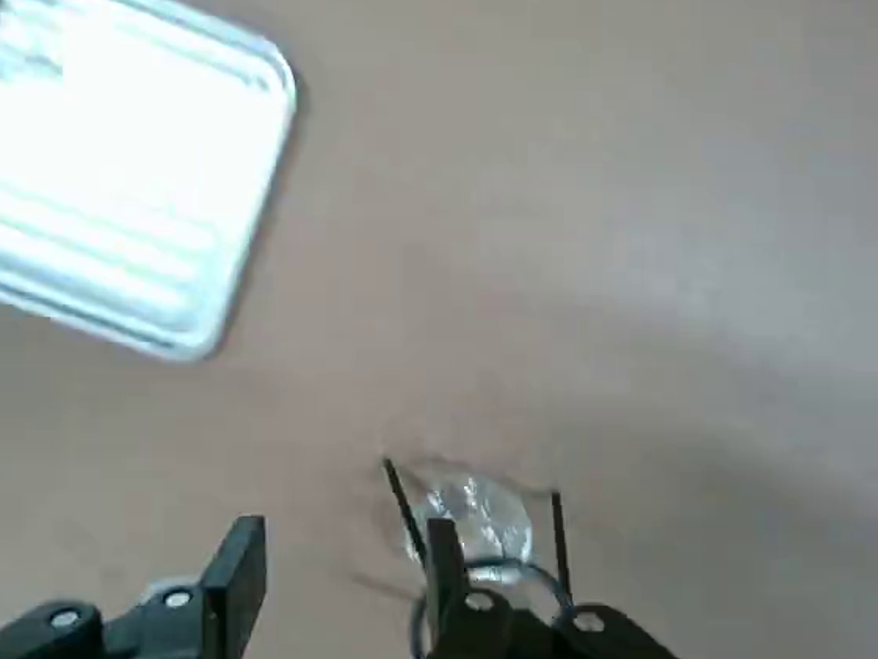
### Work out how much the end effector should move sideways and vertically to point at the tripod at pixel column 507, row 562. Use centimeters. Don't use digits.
Right nine centimetres, then down twelve centimetres.

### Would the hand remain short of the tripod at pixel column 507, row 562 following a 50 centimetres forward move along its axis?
No.

